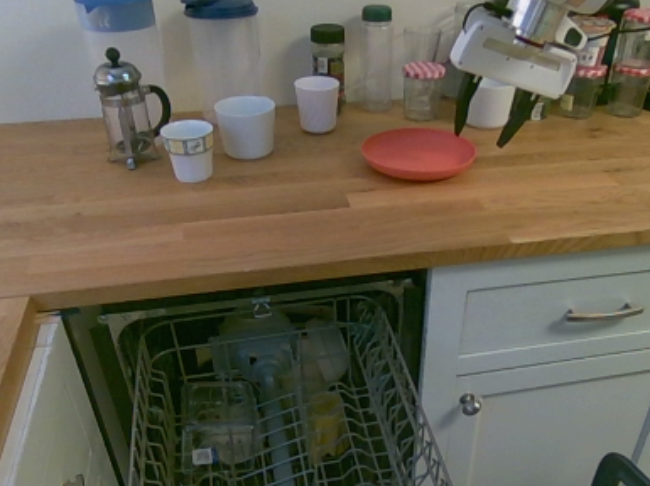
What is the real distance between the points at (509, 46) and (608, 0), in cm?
16.1
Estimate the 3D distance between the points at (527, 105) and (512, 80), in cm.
5.8
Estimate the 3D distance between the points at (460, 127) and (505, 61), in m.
0.116
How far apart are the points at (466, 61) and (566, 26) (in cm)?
15.0
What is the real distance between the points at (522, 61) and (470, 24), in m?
0.102
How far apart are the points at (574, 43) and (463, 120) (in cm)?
19.3
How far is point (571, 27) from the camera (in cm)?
97.4
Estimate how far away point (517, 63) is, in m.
1.005
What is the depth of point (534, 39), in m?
0.976
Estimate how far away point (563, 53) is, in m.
1.001
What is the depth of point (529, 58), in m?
1.007
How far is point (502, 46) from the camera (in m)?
0.986
